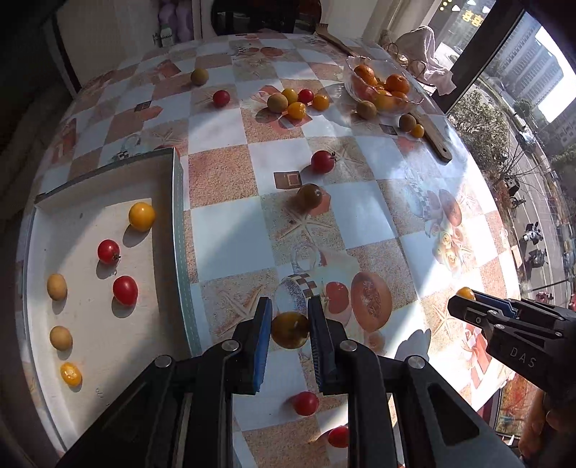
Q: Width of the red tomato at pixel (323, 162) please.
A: 2.4 cm
